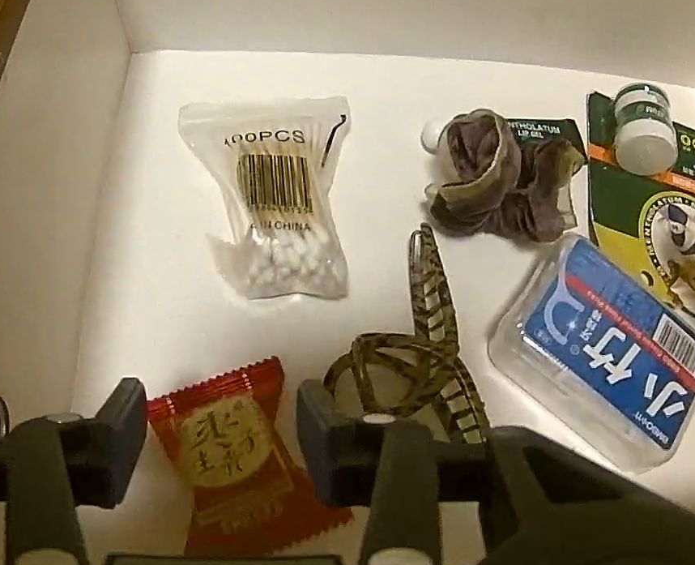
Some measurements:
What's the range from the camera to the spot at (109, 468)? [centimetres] approximately 9.9 centimetres
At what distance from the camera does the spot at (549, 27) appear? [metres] approximately 0.270 metres
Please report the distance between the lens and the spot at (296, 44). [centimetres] approximately 27.9 centimetres
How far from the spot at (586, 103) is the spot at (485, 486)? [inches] approximately 10.1 inches
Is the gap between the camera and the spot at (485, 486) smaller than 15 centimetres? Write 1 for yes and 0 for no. 1
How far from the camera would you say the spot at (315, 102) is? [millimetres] approximately 259 millimetres
